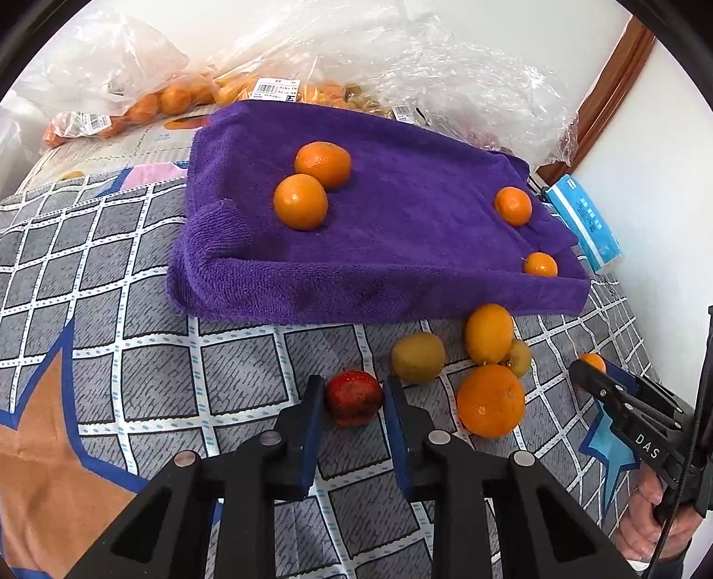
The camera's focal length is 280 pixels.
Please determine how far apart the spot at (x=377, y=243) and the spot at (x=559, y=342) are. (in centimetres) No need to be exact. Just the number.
18
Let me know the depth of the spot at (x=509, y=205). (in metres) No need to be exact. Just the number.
0.25
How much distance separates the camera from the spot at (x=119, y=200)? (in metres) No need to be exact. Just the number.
0.14
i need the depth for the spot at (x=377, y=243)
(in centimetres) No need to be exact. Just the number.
18
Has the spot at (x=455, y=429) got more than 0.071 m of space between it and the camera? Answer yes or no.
Yes
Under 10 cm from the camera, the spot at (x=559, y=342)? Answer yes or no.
No
